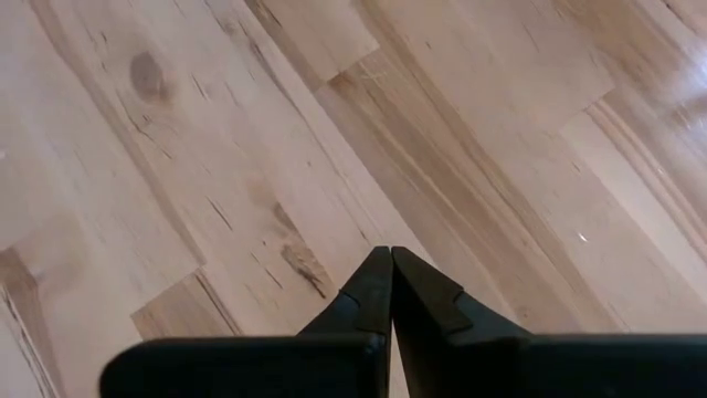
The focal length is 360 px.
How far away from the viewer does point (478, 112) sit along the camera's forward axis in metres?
0.178

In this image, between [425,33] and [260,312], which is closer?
[260,312]

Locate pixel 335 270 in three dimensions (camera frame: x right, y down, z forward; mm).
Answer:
(-12, 33, 168)

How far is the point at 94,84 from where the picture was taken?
7.38 inches

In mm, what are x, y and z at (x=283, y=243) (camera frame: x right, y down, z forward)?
(-37, 21, 170)

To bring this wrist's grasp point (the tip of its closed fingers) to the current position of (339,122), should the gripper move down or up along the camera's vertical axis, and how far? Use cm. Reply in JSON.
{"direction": "up", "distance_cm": 5.7}

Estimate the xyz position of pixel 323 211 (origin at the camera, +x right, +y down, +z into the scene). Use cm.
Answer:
(-1.8, 0.6, 17.2)

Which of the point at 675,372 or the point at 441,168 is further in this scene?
the point at 441,168

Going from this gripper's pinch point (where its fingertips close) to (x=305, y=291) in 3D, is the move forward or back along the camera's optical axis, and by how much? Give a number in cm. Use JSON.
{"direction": "forward", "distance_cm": 5.7}

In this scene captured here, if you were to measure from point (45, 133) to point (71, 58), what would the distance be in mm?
43

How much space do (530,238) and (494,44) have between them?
100 mm

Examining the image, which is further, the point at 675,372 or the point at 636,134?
the point at 636,134

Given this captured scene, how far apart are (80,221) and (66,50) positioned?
0.311 ft

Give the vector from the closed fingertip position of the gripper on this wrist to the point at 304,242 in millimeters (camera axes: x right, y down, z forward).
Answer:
(-37, 2, 61)

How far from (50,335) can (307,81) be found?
0.568ft

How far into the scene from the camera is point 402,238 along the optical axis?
0.555ft

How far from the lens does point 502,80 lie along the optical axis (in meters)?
0.180

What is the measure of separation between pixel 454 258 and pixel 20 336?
0.207 m

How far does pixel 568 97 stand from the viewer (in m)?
0.178

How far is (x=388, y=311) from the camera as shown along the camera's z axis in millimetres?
67

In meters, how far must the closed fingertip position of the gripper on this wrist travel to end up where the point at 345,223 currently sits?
0.065

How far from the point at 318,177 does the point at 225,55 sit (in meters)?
0.083

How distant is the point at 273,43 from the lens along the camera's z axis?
18.8 centimetres

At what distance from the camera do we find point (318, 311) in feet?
0.541

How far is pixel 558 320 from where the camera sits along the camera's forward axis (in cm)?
16.1
